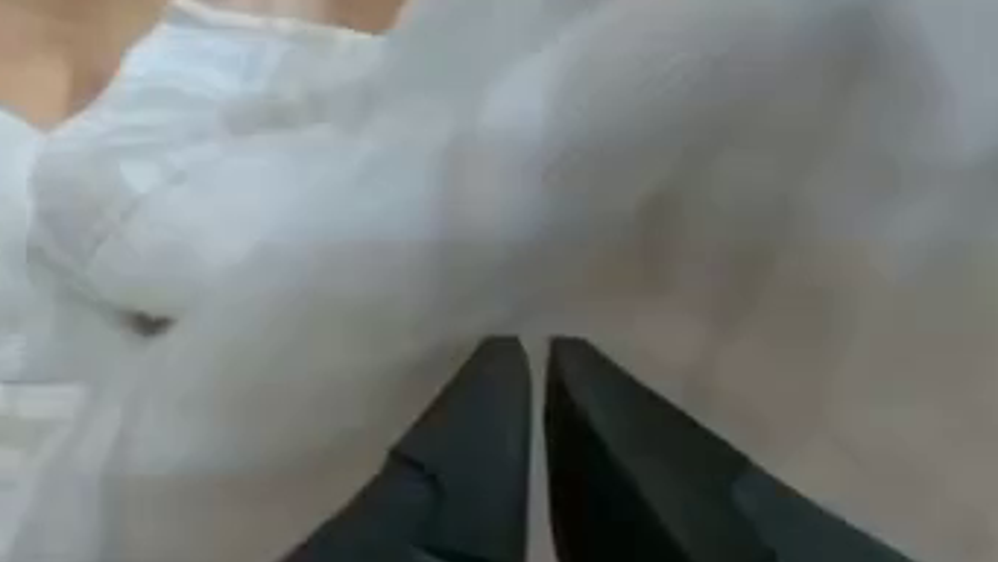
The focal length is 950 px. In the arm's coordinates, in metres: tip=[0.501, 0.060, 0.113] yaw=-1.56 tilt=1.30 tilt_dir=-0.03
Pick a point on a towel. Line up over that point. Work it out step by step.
Towel: at (771, 118)
Spot straight below the gripper: below the picture
Offset right in the picture ≈ 0.023 m
Offset up in the picture ≈ 0.018 m
Picture right, in the arm's axes = (cos(yaw), sin(yaw)) = (cos(-1.56), sin(-1.56)) = (0.011, -1.000)
Picture up, in the arm's axes = (-sin(yaw), cos(yaw)) = (1.000, 0.011)
Move = offset right × picture right + offset up × picture up = 0.023 × (0.011, -1.000) + 0.018 × (1.000, 0.011) = (0.018, -0.023) m
Target = tip + move = (0.501, 0.060) + (0.018, -0.023) = (0.519, 0.037) m
Distance to move = √(0.018² + (-0.023)²) = 0.029 m
Lined up before moving (within 0.02 m)? 0.029 ≥ 0.02, so no
